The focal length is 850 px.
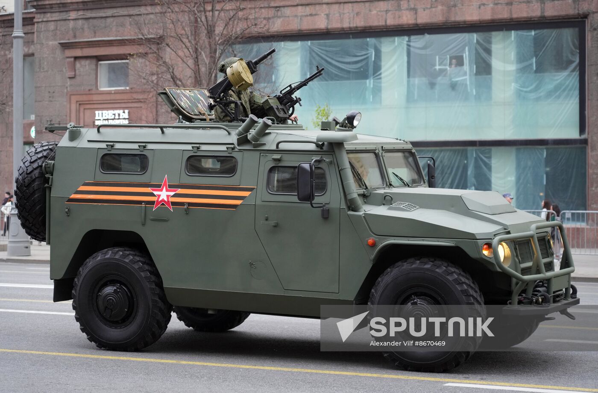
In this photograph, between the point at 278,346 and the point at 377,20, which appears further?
the point at 377,20

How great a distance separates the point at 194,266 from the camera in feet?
30.3

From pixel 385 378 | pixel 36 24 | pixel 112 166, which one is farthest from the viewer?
pixel 36 24

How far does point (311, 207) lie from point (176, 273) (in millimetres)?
1771

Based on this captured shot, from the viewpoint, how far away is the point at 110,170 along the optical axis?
9.72 meters

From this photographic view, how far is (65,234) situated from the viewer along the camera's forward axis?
9.82 meters

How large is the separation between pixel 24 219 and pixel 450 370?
529 cm

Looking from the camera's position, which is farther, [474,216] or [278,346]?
[278,346]

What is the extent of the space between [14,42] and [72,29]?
8.73 m

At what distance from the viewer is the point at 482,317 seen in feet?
26.1

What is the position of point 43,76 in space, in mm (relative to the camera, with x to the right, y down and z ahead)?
(-9548, -4483, 31828)

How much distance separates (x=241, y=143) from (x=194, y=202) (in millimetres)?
818

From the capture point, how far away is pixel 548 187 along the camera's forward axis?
25672 mm

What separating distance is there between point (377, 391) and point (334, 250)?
160 centimetres

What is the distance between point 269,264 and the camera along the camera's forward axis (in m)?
8.89

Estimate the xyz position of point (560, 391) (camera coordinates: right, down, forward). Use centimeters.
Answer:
(230, 172, 751)

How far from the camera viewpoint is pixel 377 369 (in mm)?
8562

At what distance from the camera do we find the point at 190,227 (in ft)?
30.4

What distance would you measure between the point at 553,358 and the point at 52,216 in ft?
19.2

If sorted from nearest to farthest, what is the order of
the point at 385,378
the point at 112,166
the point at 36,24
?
1. the point at 385,378
2. the point at 112,166
3. the point at 36,24

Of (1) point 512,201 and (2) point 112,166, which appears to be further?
(1) point 512,201

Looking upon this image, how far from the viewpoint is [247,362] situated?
902 centimetres

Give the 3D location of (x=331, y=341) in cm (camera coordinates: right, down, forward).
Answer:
(39, 175, 1036)
